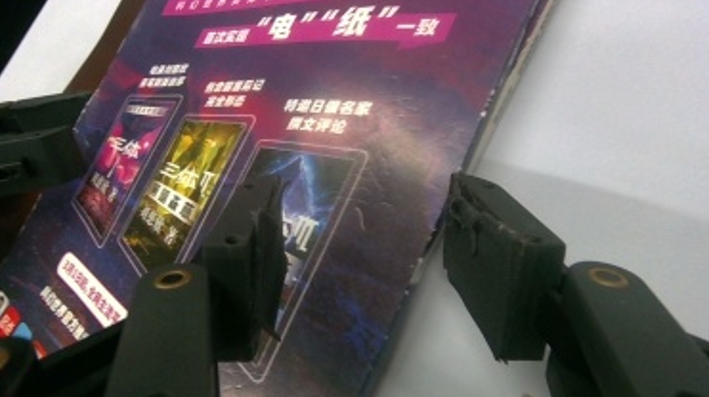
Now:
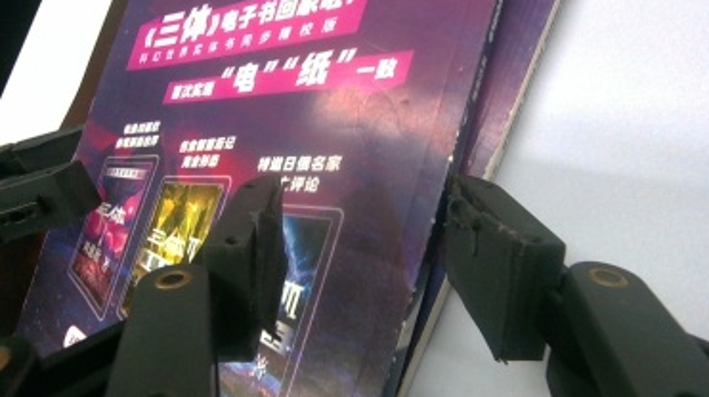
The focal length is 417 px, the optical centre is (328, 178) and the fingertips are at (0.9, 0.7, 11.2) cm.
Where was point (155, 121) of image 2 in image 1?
[183, 63]
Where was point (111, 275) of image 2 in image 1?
[117, 205]
